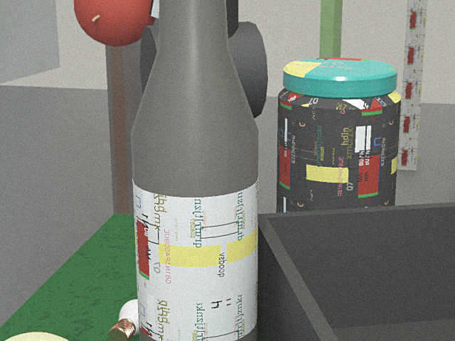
Q: Tell me the distance from the camera to the point at <149, 340>. Use centimetres. Tell me briefly.
A: 39.9 centimetres, roughly.
Q: depth of the point at <200, 178>
Use centimetres. Tell me briefly.
A: Approximately 36.4 centimetres.
Q: Which one's further back, the point at <134, 106> or the jar at <337, 135>? Tell me briefly.
A: That's the point at <134, 106>.
